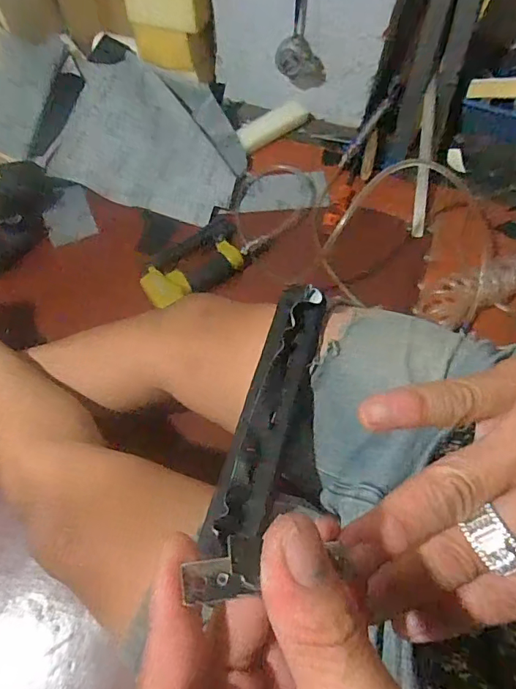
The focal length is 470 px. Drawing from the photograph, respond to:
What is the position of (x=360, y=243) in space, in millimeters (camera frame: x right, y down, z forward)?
(178, -181, 842)

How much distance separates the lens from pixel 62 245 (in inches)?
32.18

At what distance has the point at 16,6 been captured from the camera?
968 mm

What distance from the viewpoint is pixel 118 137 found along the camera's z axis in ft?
2.986

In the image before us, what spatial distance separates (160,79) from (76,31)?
35.3 cm

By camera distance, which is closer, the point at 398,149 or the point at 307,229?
the point at 307,229

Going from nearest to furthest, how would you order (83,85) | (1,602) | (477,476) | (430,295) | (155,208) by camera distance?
1. (477,476)
2. (1,602)
3. (430,295)
4. (155,208)
5. (83,85)

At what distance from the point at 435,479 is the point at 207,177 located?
78.0cm

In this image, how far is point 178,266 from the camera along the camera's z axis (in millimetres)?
815

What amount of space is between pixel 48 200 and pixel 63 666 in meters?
0.738

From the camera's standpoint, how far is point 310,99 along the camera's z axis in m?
0.934

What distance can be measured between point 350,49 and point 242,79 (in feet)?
0.684

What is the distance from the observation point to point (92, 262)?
2.681 ft

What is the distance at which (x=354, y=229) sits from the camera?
84.9 cm

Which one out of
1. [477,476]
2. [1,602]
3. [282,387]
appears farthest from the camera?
[1,602]

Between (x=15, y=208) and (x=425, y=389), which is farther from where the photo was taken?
(x=15, y=208)

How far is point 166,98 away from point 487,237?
67.6cm

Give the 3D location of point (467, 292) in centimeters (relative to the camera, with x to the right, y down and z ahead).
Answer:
(32.3, -8.4, 75.9)

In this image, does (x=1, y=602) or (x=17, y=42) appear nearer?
(x=1, y=602)

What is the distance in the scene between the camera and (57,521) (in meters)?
0.388

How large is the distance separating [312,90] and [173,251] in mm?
438

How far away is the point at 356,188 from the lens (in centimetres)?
89.7

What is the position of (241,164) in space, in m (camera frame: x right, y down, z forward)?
(-0.034, -0.344, 0.877)
